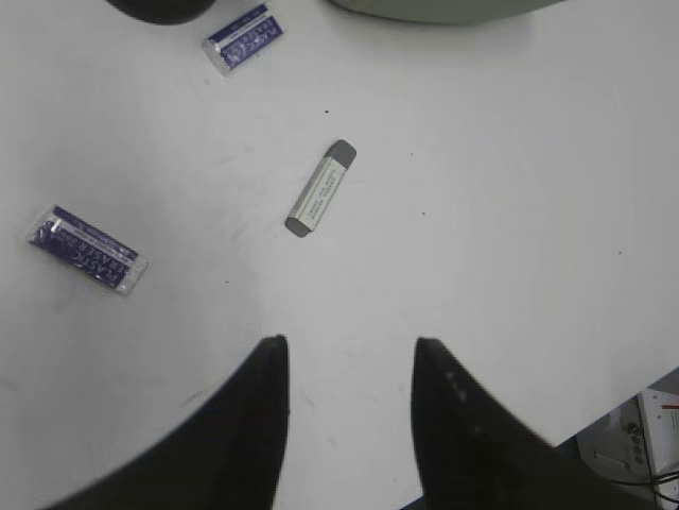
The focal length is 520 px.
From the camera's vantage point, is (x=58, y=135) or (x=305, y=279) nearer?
(x=58, y=135)

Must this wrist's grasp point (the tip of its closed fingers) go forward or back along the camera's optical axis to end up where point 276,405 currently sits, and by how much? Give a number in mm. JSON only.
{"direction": "back", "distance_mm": 21}

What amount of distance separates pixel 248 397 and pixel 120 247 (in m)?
0.18

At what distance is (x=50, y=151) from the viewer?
9.55 inches

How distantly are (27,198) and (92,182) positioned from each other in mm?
28

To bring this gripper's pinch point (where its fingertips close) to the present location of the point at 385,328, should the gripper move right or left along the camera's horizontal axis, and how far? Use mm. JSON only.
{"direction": "right", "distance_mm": 28}

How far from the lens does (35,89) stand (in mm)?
240

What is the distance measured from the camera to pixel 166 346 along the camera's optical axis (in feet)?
0.88

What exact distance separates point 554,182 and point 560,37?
12.6cm

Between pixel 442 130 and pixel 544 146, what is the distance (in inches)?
4.55

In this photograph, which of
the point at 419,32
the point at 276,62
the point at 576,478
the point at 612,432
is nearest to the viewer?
the point at 576,478

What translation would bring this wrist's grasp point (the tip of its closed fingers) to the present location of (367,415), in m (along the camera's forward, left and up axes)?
(0.216, -0.016, -0.084)

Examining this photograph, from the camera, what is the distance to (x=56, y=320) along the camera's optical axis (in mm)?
242

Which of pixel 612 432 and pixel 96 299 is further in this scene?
pixel 612 432

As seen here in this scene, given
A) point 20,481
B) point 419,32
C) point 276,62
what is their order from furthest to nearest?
point 419,32 > point 276,62 > point 20,481

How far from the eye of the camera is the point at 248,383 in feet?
0.31

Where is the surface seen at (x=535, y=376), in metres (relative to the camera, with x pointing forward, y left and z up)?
(0.428, -0.159, -0.115)

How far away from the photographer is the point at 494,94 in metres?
0.41

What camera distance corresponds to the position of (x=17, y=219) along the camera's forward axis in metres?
0.23

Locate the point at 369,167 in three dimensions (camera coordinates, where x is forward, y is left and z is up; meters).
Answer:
(0.342, -0.020, 0.045)

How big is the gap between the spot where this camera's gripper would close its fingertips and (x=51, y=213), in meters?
0.18

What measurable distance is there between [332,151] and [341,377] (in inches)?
5.51

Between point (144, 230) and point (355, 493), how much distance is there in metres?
0.21

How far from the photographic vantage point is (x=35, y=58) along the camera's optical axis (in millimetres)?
241

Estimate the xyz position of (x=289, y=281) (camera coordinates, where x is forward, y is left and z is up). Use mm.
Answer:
(307, 30, -27)

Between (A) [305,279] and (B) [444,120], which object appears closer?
(A) [305,279]

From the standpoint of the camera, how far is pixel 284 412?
11.0 centimetres
